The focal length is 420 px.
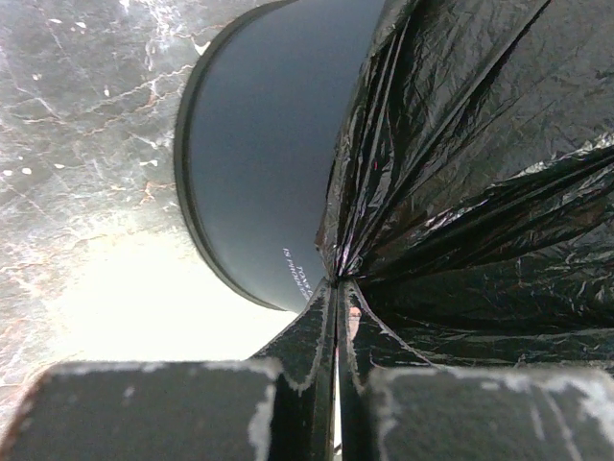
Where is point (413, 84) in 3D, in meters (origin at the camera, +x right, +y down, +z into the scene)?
(0.036, -0.050, 0.138)

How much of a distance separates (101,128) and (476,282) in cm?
20.3

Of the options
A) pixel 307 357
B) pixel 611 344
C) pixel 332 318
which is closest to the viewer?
pixel 307 357

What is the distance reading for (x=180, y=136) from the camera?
9.87 inches

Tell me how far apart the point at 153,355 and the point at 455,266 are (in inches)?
7.99

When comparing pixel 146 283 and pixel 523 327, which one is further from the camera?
pixel 146 283

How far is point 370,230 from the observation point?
0.442 ft

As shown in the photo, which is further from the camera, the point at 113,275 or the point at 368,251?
the point at 113,275

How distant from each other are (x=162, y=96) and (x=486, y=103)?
184mm

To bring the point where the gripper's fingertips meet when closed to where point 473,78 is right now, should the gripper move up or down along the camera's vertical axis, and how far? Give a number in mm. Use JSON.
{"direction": "up", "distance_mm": 71}

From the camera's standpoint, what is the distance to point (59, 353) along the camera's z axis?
23.1 cm

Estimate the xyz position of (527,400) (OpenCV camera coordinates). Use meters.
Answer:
(0.017, 0.013, 0.030)

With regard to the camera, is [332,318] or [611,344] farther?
[611,344]

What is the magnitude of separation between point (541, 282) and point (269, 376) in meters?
0.129

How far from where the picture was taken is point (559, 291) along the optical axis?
13.2cm

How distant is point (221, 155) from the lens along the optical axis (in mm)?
236

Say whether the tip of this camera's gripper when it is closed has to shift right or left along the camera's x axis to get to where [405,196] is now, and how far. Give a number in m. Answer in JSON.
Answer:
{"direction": "right", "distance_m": 0.022}

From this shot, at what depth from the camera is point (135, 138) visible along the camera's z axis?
240mm

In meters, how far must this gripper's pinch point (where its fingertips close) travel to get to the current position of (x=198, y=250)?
0.148

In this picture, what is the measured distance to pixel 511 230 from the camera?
136 millimetres

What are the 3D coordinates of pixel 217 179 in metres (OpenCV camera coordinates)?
(-0.050, -0.029, 0.240)

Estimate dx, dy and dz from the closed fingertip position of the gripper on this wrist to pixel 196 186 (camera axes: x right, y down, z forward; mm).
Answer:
(-76, -45, 103)

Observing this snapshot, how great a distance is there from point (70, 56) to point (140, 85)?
3.4 centimetres

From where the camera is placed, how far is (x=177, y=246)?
0.265 meters

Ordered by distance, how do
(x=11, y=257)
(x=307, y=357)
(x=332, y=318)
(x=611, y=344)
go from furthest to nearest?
(x=11, y=257) → (x=611, y=344) → (x=332, y=318) → (x=307, y=357)

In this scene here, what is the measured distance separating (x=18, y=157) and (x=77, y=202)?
0.032 metres

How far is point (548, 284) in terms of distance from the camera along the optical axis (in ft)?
0.436
